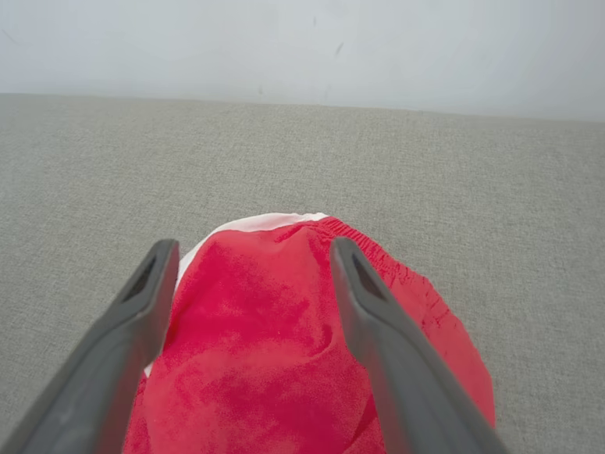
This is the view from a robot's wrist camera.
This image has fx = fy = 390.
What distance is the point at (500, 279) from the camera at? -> About 25.0 cm.
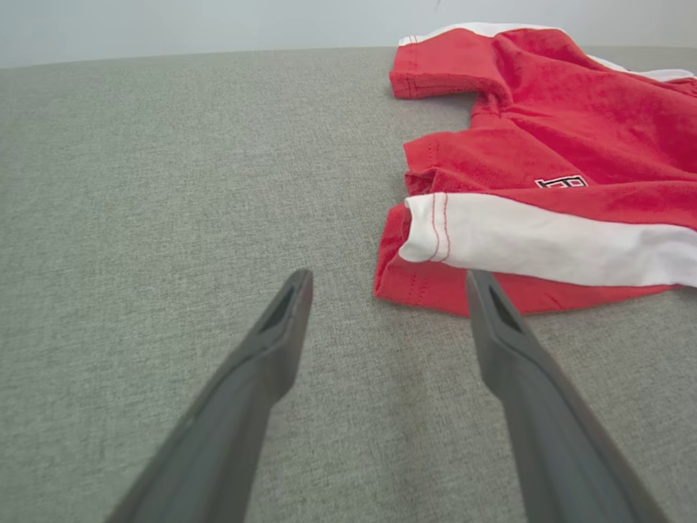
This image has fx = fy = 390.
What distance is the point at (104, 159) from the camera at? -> About 21.3 cm.
